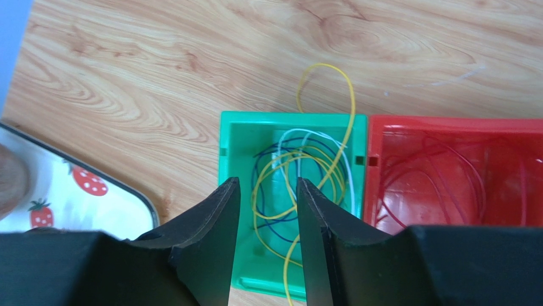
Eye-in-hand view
> How big is the depth gap between the surface at 14,200 and the surface at 429,222 (centimetres)? Roughly is fine. Leave out the unit.
11
> Which one is less deep in the scene, the surface at 87,104 or the surface at 208,18?
surface at 208,18
> what depth is the surface at 370,75 at
Report lengths in centimetres. Roughly is fine. Leave out the unit.
28
> Report the depth value at the surface at 242,202. Report lengths in centimetres. Roughly is fine. Leave out the unit.
27
> Depth to the surface at 493,86, please. Report lengths in centimetres. Roughly is fine. Leave out the unit.
25
> How far off is the surface at 14,200 from the surface at 370,75 (centimetres)? Roughly is fine. Leave out the unit.
48
